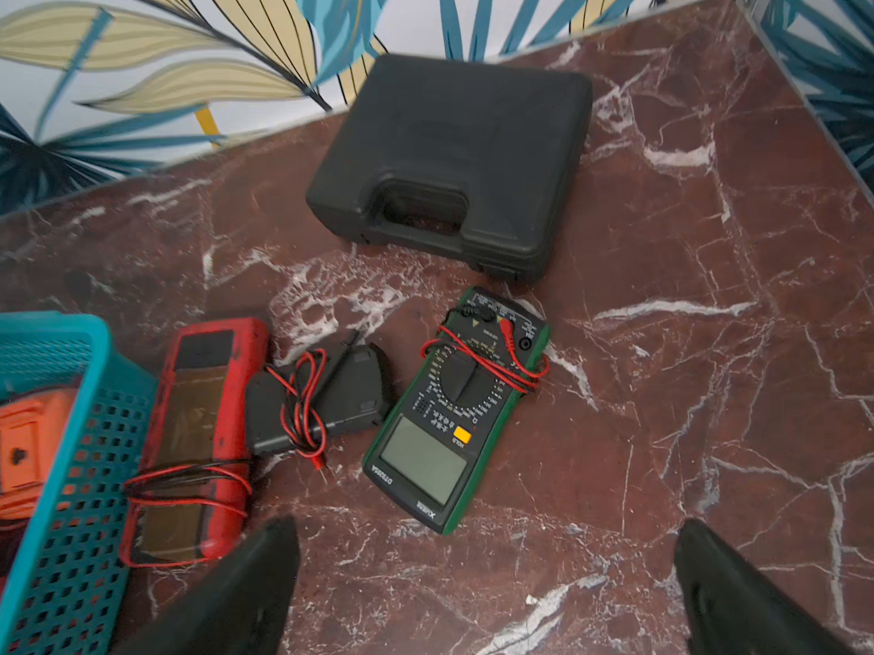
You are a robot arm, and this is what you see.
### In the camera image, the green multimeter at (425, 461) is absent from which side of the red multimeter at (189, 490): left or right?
left

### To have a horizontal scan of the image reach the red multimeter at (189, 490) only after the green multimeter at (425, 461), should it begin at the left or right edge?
right

